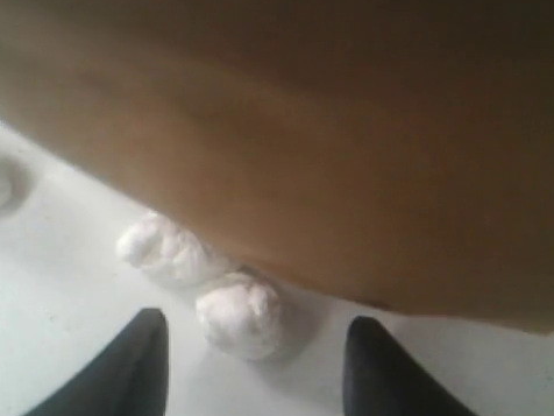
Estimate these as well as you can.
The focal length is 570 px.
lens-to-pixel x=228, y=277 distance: 137 mm
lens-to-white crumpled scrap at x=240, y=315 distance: 131 mm
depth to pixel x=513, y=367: 133 mm
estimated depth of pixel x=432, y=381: 93 mm
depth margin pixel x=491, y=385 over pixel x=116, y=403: 51 mm
